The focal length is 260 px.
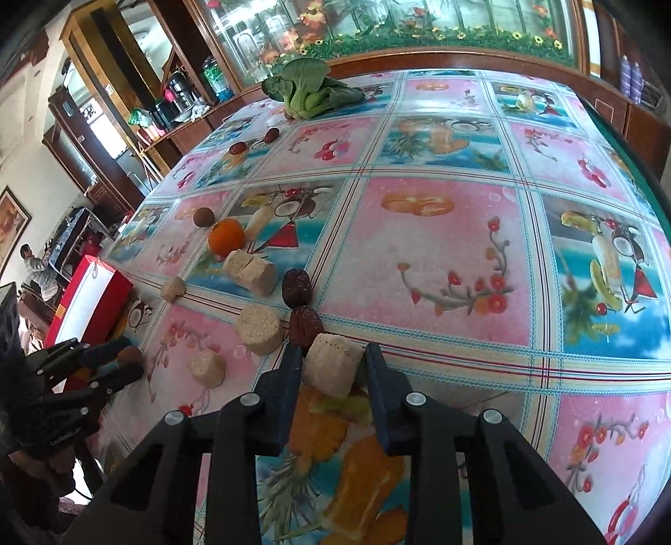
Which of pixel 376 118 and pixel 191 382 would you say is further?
pixel 376 118

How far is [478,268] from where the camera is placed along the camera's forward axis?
0.441ft

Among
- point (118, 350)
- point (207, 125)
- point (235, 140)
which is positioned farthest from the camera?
point (207, 125)

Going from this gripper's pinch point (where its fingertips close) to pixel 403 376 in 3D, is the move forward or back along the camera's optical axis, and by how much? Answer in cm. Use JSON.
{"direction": "back", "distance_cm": 3.9}

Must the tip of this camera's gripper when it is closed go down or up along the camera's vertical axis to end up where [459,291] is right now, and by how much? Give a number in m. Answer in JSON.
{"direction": "up", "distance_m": 0.032}

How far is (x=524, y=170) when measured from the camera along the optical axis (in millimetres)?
163

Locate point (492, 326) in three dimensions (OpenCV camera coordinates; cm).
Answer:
(8.3, 2.2, 11.5)

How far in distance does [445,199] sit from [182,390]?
9.22 inches

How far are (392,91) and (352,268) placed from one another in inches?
13.80

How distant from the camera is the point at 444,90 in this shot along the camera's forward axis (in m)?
0.285

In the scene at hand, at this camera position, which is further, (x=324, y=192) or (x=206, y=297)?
(x=324, y=192)

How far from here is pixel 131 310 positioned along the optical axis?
22.5 centimetres

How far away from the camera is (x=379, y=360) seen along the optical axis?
0.332 ft

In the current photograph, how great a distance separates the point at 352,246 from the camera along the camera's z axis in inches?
6.80

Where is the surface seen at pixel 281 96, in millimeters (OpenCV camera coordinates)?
(-84, -308, 338)

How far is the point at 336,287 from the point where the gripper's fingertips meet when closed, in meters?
0.045

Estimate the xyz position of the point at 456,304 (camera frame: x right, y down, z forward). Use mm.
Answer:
(67, 11, 128)

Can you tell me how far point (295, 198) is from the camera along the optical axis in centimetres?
22.5

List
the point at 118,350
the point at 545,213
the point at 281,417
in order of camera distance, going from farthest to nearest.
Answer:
the point at 118,350, the point at 545,213, the point at 281,417

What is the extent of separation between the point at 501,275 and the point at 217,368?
0.586 feet

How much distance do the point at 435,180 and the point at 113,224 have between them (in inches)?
173.79

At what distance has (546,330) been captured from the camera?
10.1 centimetres

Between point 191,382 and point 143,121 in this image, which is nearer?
point 191,382

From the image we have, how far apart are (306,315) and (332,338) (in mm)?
30

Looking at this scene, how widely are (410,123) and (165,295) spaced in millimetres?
318

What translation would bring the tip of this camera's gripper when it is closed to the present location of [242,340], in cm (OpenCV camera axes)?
(-5.3, -0.4, 1.0)

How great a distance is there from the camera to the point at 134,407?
151 millimetres
